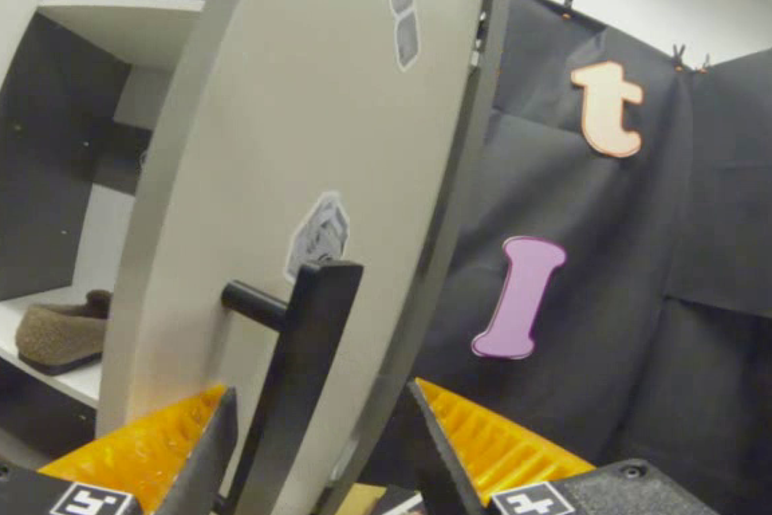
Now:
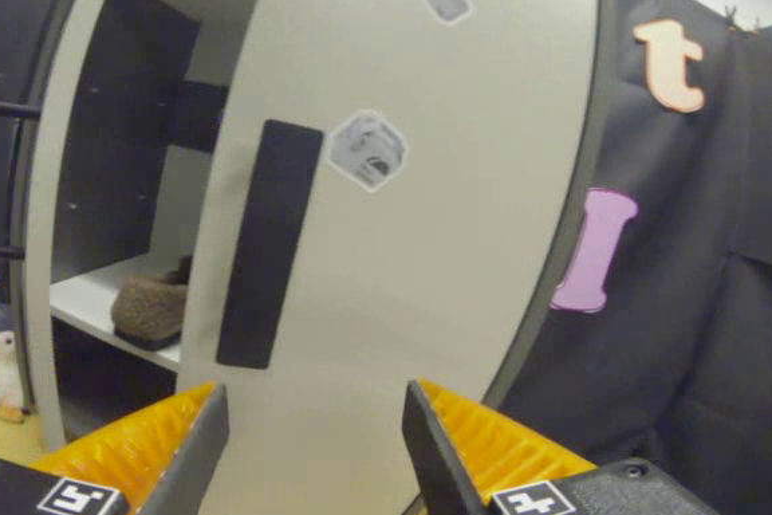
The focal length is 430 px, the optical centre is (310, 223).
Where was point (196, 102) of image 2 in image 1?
[121, 144]
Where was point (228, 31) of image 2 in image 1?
[155, 76]
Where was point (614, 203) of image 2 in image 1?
[540, 251]
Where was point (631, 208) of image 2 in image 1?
[560, 255]
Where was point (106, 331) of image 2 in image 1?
[13, 355]
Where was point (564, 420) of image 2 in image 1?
hidden
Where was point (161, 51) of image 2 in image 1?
[88, 93]
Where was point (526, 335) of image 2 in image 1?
[388, 385]
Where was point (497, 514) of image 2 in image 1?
on the gripper
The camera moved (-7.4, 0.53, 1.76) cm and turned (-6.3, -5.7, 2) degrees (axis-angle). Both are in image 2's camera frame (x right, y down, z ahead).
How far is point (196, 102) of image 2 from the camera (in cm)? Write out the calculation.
Match in image 1: (121, 144)
Lens distortion: too large to triangulate
Estimated depth ≈ 65.9 cm
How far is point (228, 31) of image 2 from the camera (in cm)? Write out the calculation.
Match in image 1: (155, 76)
Lens distortion: too large to triangulate
Estimated depth ≈ 63.4 cm
